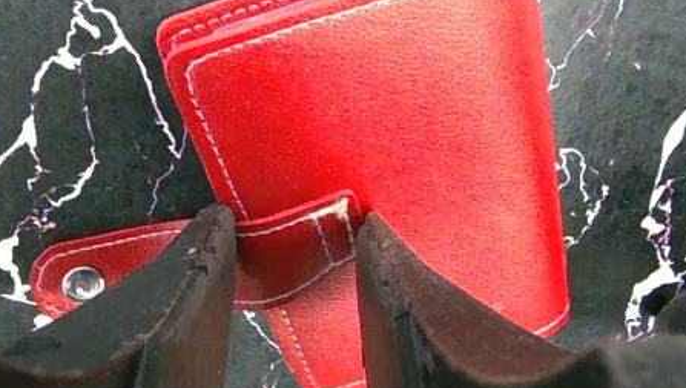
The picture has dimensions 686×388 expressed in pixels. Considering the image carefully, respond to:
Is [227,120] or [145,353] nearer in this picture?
[145,353]

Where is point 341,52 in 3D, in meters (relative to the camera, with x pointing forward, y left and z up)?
(0.126, 0.000, 0.027)

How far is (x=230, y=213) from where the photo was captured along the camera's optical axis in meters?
0.141

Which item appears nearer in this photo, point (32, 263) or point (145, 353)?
point (145, 353)

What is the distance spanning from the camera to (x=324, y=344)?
16.6 cm

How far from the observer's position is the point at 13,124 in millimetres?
138

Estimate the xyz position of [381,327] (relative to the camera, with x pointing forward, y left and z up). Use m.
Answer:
(0.108, -0.006, -0.021)

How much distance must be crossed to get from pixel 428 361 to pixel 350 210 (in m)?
0.072

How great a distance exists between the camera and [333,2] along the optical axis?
0.398 ft

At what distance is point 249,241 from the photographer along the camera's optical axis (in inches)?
5.63

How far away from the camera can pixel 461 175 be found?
0.479 feet

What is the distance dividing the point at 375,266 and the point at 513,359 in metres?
0.046

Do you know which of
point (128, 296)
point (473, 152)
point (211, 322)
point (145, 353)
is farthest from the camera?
point (473, 152)

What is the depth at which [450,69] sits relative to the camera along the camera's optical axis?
0.434 feet

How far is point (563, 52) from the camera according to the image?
15.8cm

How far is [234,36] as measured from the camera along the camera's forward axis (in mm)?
121

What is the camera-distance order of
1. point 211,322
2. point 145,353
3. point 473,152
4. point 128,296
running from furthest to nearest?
point 473,152 > point 211,322 > point 128,296 > point 145,353

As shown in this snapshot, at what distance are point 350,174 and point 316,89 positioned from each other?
0.068ft

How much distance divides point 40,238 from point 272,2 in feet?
0.259

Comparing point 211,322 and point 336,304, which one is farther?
point 336,304

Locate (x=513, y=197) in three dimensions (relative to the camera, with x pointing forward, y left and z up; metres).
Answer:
(0.152, -0.038, 0.000)

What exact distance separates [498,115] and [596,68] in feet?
0.127

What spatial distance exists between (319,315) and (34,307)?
7.0 cm
